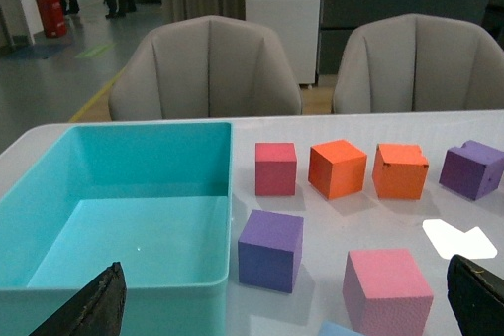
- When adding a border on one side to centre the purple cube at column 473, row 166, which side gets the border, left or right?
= right
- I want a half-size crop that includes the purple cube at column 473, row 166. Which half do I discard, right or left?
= left
